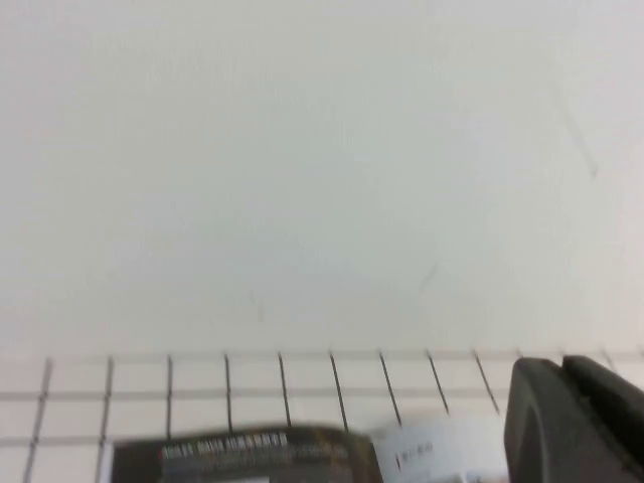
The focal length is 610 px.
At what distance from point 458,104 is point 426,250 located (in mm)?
131

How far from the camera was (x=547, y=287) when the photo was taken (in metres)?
0.566

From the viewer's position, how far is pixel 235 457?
50.1 centimetres

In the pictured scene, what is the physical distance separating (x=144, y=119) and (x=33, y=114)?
0.068 meters

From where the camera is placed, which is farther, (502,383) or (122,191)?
(502,383)

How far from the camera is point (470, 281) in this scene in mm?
549

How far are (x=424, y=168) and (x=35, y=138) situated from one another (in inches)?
10.90

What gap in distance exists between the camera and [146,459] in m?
0.488

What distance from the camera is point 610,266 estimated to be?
1.838 feet

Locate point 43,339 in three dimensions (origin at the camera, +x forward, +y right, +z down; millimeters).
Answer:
(516, -231, 76)

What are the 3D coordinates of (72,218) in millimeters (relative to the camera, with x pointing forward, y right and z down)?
(445, -178, -22)

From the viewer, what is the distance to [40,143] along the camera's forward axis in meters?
0.406

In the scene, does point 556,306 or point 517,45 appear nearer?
point 517,45

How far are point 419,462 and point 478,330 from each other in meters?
0.143

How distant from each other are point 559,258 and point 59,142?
0.420 m

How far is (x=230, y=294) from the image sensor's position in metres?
0.517

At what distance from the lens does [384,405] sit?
581 mm

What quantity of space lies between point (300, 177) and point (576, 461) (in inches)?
15.51

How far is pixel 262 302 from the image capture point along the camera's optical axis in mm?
529

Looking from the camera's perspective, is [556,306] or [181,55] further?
[556,306]

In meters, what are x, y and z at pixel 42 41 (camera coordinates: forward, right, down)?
(0.371, -0.166, -0.126)
